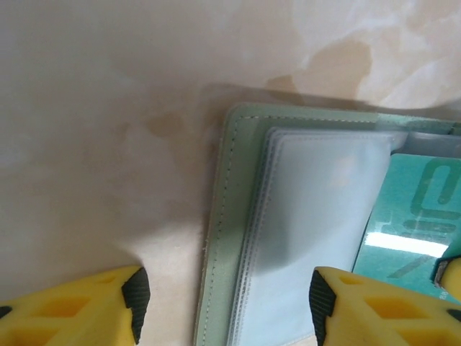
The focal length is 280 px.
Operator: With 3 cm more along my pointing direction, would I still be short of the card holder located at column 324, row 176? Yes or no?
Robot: no
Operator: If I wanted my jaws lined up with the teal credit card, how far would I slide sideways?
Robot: 7.5 cm to the right
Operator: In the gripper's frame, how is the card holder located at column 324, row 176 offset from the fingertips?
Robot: 3.2 cm to the right; 3.1 cm up; 1.5 cm forward
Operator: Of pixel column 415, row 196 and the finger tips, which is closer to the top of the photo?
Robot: pixel column 415, row 196
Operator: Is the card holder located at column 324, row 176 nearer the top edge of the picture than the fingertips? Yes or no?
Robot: yes
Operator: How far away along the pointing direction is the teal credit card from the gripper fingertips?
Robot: 2.5 cm
